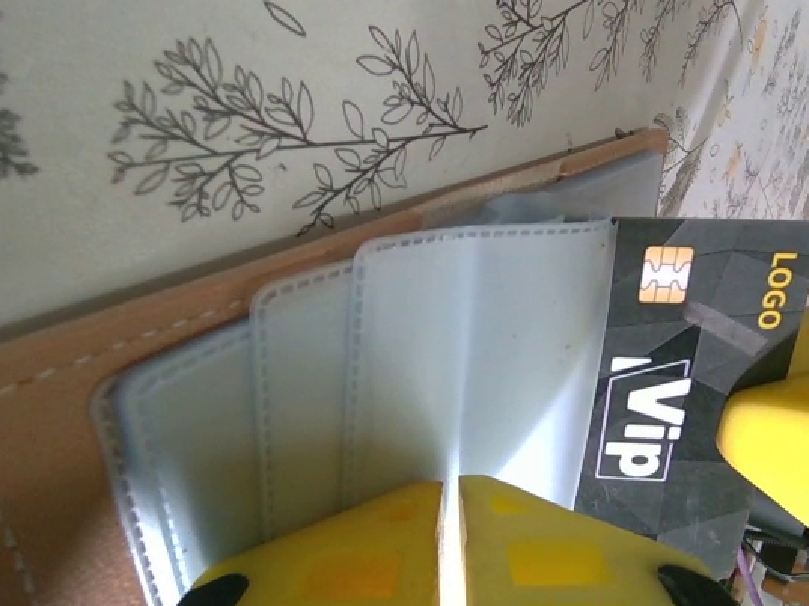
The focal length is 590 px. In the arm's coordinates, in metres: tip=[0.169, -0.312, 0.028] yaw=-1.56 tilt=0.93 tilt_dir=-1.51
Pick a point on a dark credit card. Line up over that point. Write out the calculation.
Dark credit card: pixel (692, 367)
Spot straight below the gripper: (420, 490)
Offset right in the image ≈ 0.052 m
Offset up in the image ≈ 0.007 m
Image right, in the arm's axes = (cos(yaw), sin(yaw)) = (cos(-1.56), sin(-1.56)) = (0.011, -1.000)
Image up, in the arm's axes = (-sin(yaw), cos(yaw)) = (1.000, 0.011)
Move = offset right × image right + offset up × image up = 0.052 × (0.011, -1.000) + 0.007 × (1.000, 0.011) = (0.008, -0.052) m
Goal = tip + move = (0.169, -0.312) + (0.008, -0.052) = (0.177, -0.364) m
Distance to move = √(0.008² + (-0.052)²) = 0.053 m
Already lined up (within 0.02 m)? 0.053 ≥ 0.02, so no
